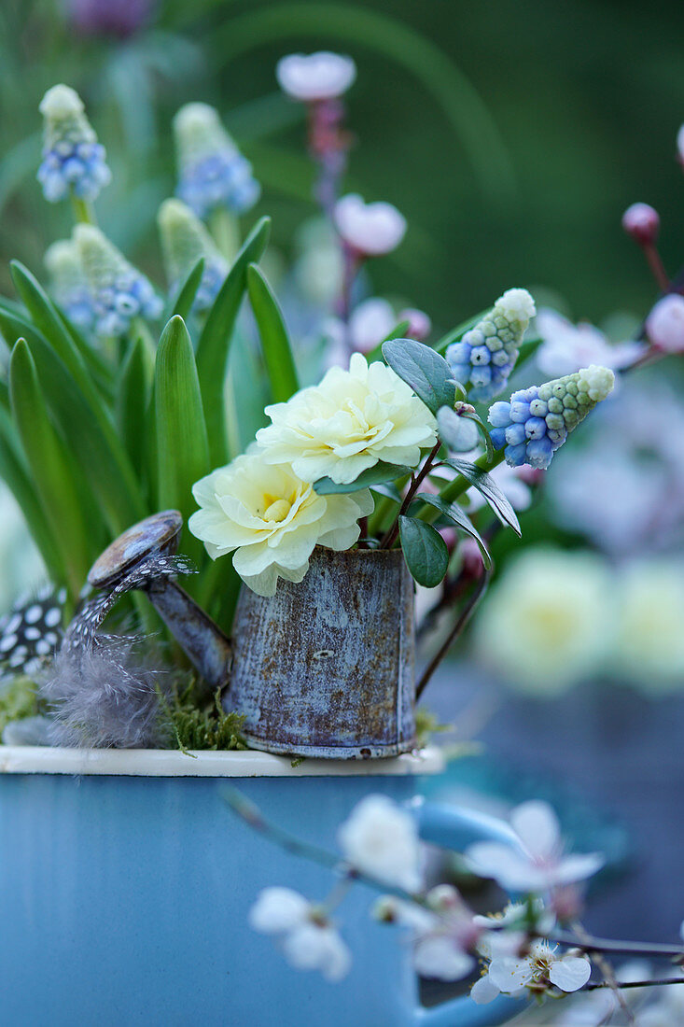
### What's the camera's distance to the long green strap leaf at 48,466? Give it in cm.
35.1

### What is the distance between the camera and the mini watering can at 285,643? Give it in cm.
31.9

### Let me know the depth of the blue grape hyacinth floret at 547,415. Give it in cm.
28.7

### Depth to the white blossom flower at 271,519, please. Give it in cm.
31.4

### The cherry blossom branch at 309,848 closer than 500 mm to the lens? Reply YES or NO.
YES

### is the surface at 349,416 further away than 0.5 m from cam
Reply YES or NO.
NO

